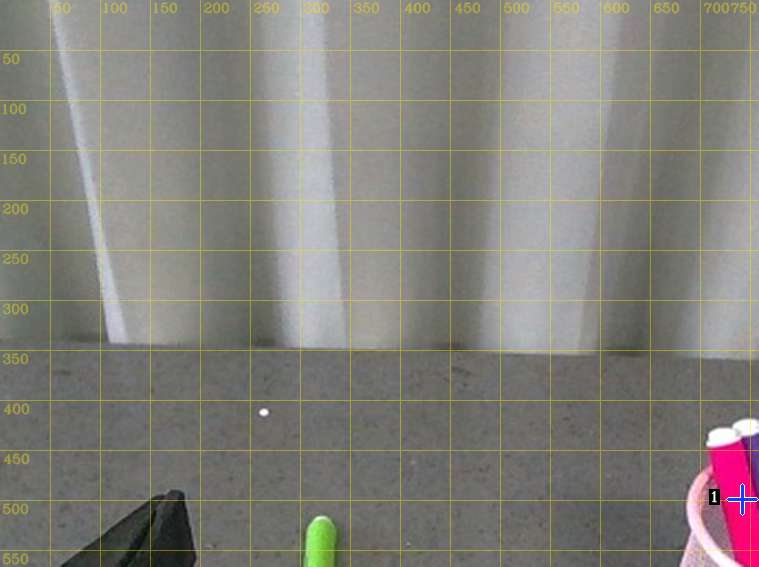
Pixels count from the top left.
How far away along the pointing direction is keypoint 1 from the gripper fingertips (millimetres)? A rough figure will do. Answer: It's 209 millimetres.
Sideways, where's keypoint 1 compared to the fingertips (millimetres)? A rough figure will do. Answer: Looks like 111 millimetres right.
